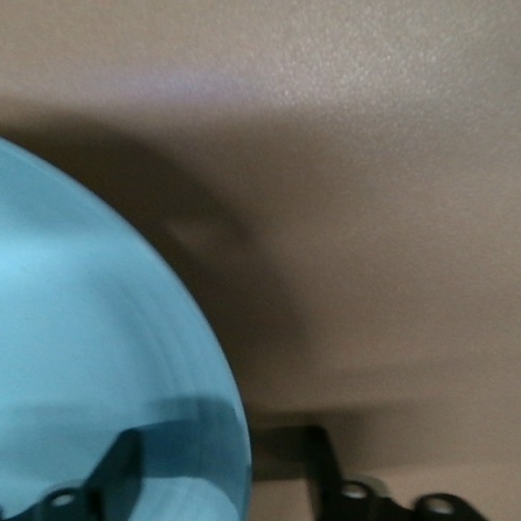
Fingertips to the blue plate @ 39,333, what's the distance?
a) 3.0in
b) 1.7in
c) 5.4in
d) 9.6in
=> a
